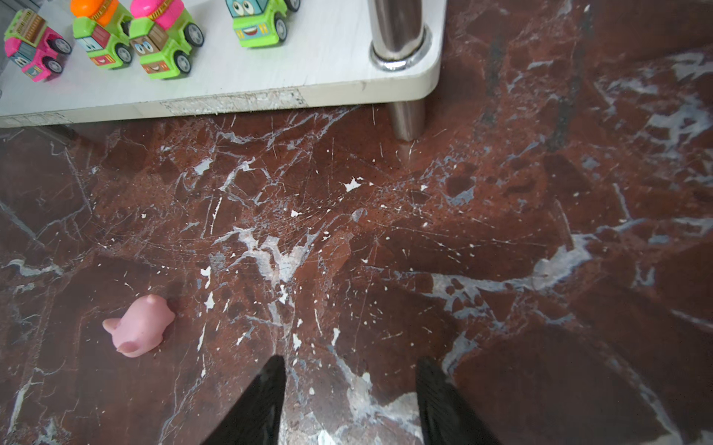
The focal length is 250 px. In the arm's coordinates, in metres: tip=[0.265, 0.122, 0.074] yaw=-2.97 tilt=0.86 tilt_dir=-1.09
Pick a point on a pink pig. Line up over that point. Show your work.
Pink pig: pixel (137, 329)
Where the gripper would land: (379, 348)
Error right in the picture: about -0.175 m
Error up in the picture: about 0.010 m
Picture right, in the arm's axes = (cos(yaw), sin(yaw)) = (cos(-2.97), sin(-2.97)) = (-0.985, -0.171)
Picture up, in the arm's axes = (-sin(yaw), cos(yaw)) = (0.171, -0.985)
Move = error right * picture right + error up * picture up = -0.175 * (-0.985, -0.171) + 0.010 * (0.171, -0.985) = (0.174, 0.020) m
Target = tip + move = (0.265, 0.122) + (0.174, 0.020) = (0.439, 0.142) m
Length of the move = sqrt(0.174^2 + 0.020^2) = 0.175 m
Lined up before the move (within 0.02 m)? 0.175 >= 0.02, so no
